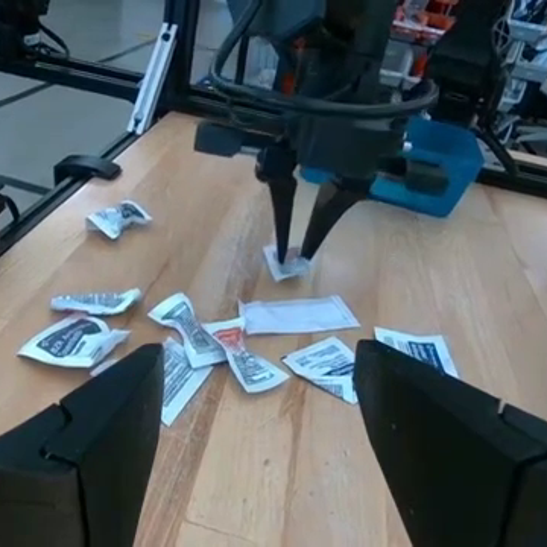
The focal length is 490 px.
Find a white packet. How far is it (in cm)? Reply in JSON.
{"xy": [75, 344], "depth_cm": 29.1}
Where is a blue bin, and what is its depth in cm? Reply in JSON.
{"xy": [448, 137], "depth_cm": 59.2}
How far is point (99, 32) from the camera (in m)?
3.666
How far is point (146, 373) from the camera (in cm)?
8.7
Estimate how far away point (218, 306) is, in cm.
35.1
